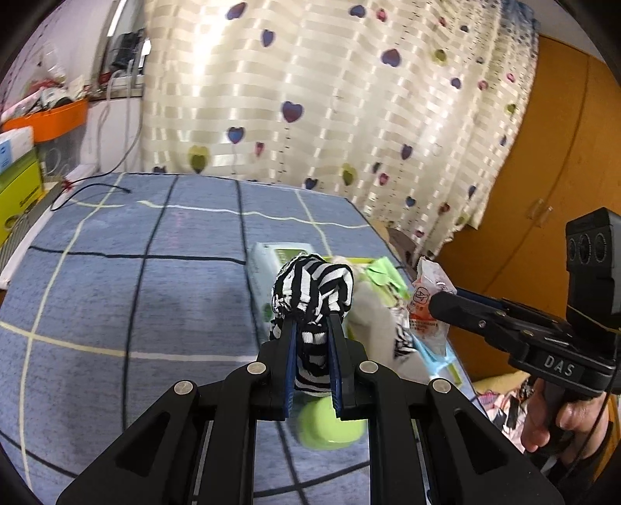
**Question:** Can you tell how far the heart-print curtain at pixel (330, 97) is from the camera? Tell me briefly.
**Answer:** Roughly 533 mm from the viewpoint.

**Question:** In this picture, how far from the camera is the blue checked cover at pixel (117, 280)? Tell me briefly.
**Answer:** It's roughly 253 mm from the lens.

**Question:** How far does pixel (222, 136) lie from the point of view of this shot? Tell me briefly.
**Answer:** The camera is 508 mm from pixel (222, 136).

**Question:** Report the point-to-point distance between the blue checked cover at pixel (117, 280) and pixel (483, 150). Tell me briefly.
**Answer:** Just about 1182 mm.

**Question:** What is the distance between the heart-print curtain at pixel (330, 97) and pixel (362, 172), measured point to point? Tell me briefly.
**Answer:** ~277 mm

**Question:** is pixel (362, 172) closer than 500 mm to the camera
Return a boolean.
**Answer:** false

